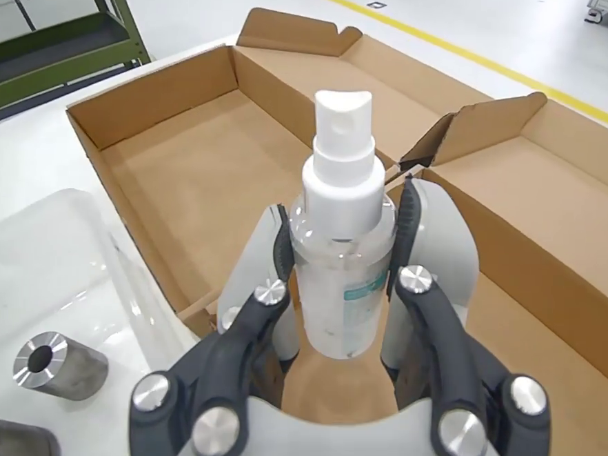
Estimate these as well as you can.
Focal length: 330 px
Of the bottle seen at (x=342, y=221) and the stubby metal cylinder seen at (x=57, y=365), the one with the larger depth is the stubby metal cylinder.
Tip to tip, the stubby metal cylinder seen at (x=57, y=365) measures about 6 cm.
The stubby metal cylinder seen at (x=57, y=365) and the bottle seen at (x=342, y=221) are 24 cm apart.
